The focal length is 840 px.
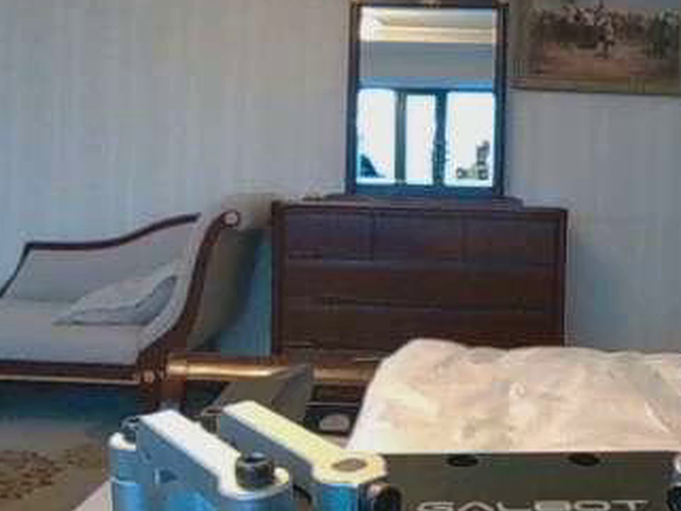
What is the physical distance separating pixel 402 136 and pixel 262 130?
0.622m

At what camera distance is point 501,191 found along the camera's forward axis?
361.0 cm

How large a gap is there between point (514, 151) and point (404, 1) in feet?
2.688

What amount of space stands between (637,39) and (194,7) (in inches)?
77.60

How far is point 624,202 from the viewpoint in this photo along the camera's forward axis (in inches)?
140.90

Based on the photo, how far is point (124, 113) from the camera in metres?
3.829

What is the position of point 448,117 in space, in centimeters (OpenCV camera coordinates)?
(47.6, -60.7, 362.1)

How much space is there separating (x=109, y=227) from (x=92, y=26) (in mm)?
896

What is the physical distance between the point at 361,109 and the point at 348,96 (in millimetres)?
78

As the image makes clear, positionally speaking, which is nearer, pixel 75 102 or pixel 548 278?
pixel 548 278

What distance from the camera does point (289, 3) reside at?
12.109 ft

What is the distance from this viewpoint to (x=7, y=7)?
12.644 ft

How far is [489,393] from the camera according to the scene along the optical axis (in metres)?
1.416

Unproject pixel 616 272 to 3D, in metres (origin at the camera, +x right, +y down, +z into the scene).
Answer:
(1.225, 0.079, 3.610)

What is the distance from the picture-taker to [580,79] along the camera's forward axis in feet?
11.656

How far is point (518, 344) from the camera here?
3226mm

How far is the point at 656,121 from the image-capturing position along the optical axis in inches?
138.97

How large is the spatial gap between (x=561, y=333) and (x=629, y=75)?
4.005 ft

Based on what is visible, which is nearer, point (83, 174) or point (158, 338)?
point (158, 338)

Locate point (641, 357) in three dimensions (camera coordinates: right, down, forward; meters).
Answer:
(0.632, 0.216, 1.709)

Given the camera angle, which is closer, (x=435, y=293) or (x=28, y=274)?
(x=435, y=293)
